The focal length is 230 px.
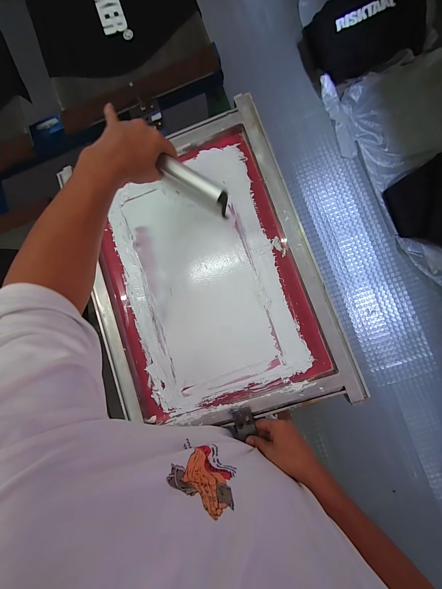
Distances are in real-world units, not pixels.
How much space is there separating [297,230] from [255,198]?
0.392 feet

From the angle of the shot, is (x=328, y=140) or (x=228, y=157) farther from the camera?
(x=328, y=140)

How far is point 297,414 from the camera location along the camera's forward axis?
124.1 centimetres

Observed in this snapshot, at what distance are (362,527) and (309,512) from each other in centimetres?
8.6

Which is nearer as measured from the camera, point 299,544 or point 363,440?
point 299,544

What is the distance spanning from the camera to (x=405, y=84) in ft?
3.88

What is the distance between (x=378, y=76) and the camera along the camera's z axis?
1.14 meters

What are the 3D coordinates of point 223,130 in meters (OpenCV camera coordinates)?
(0.005, -0.363, 0.498)

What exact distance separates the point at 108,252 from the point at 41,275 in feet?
0.91

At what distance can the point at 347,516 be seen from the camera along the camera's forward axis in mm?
305

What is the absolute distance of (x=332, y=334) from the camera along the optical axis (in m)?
0.44

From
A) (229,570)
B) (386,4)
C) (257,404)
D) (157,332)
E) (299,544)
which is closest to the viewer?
(229,570)

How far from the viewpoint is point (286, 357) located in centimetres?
47.1

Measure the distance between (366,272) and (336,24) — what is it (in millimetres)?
1223

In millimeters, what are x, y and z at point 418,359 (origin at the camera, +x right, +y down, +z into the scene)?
(1066, 349, 1214)

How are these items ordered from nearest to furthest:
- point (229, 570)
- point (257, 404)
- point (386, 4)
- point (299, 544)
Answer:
point (229, 570) → point (299, 544) → point (257, 404) → point (386, 4)

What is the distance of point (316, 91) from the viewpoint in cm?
122.2

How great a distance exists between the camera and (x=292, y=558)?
0.646 feet

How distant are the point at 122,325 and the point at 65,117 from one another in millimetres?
541

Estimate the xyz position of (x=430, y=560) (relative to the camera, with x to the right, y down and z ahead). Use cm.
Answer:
(103.5, 131.6, 111.1)

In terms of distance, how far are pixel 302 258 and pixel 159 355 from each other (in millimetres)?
369

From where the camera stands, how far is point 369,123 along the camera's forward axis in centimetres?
119.1
